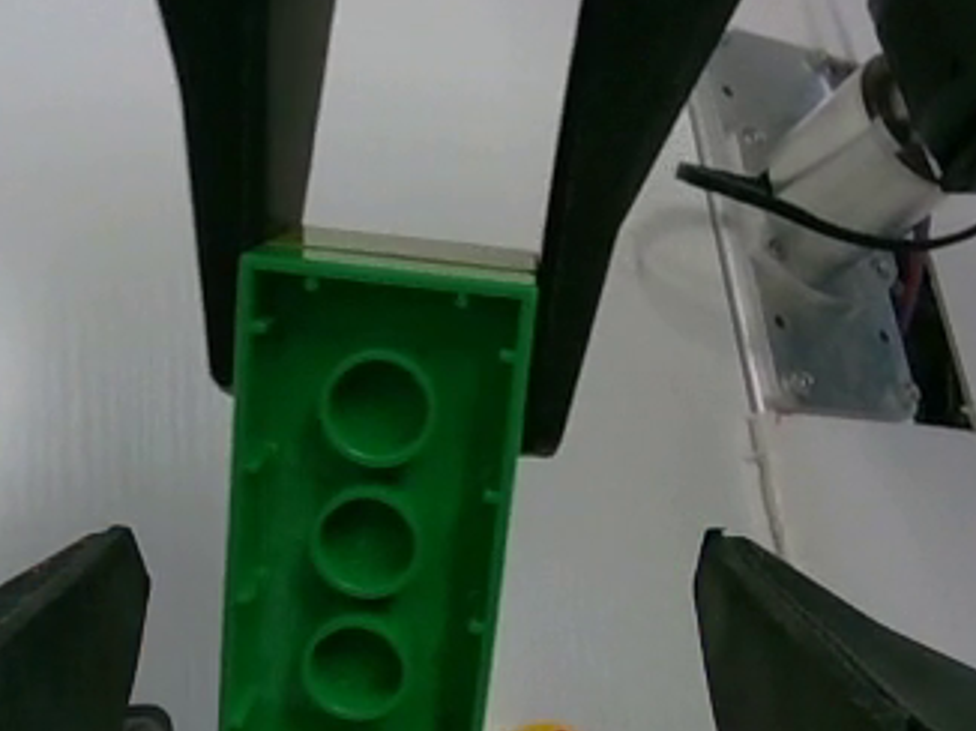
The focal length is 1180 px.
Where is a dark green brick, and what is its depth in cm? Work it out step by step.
Pixel: (372, 540)
Edge pixels: (228, 510), (505, 539)
Size in the image = √((505 - 228)² + (539 - 510)²) = 279 px
Real size ≈ 3.1 cm
Depth = focal length · real size / size in the image = 1180 · 3.1 / 279 = 13.1 cm
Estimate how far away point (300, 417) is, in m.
0.134
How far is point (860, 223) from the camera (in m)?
0.490
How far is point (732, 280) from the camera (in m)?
0.512
